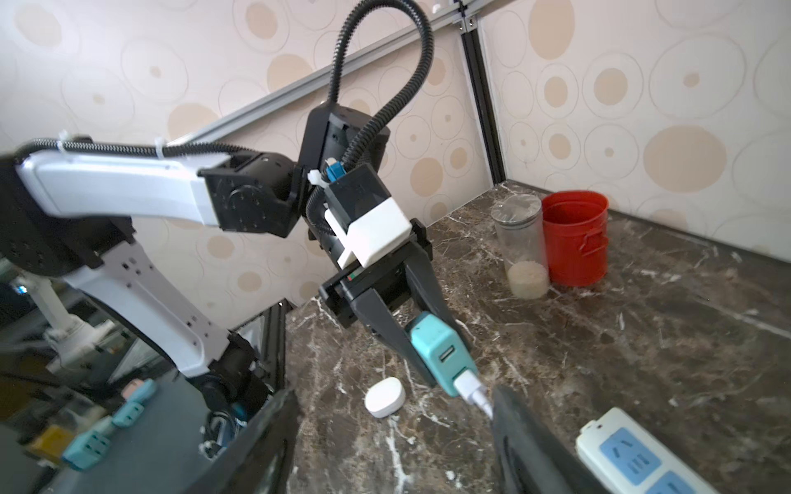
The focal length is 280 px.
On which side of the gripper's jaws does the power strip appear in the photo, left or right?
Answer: Right
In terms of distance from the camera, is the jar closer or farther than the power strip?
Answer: Farther
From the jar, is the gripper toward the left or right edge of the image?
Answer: Left
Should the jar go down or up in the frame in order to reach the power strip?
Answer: Down
